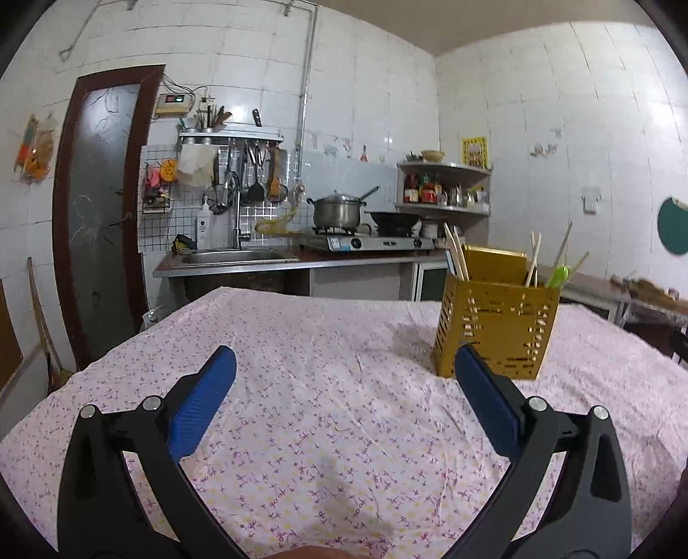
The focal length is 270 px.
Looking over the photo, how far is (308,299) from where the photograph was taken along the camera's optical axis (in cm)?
57.8

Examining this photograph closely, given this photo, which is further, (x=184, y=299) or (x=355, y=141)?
(x=355, y=141)

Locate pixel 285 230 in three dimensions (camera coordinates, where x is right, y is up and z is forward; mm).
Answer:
(-344, 261, 1531)

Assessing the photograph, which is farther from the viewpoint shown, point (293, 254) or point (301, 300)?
point (293, 254)

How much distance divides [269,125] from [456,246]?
59.01 inches

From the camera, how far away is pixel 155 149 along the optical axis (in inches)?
41.08

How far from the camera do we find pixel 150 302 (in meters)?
1.198

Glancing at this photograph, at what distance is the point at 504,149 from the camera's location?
1585 mm

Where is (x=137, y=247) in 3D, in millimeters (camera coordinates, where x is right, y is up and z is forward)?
(-1108, 147, 1111)

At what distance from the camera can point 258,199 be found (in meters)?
1.297

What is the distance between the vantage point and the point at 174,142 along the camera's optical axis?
1.091m

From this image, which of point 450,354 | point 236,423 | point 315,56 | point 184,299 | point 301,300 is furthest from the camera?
point 315,56

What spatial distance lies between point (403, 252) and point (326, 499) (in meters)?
1.350

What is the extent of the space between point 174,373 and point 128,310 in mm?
1344

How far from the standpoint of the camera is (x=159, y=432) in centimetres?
5.1

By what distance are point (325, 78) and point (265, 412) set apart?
1911mm

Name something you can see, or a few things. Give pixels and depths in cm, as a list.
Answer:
- floral-clothed table [323, 344]: 37.2 cm

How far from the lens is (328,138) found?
156.9cm
